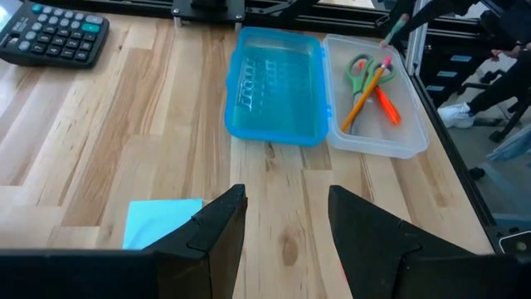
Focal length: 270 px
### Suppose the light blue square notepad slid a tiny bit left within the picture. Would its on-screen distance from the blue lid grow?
yes

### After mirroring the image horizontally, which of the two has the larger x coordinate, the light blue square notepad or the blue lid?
the light blue square notepad

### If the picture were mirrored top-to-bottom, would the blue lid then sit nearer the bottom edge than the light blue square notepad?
yes

